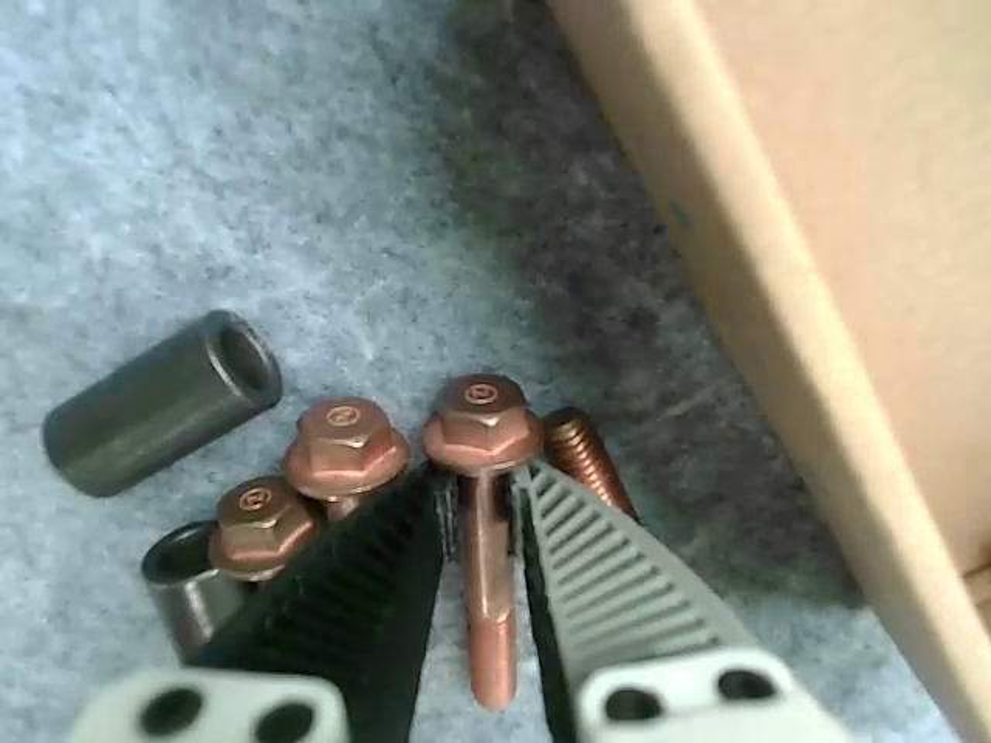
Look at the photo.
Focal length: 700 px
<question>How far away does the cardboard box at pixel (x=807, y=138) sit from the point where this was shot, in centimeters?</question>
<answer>About 10.1 centimeters from the camera.</answer>
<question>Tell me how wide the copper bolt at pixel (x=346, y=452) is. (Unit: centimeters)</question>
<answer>My estimate is 1.8 centimeters.</answer>
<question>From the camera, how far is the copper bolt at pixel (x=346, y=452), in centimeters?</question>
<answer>Looks like 11.1 centimeters.</answer>
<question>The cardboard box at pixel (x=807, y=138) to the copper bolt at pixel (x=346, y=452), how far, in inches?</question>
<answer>Somewhere around 3.3 inches.</answer>
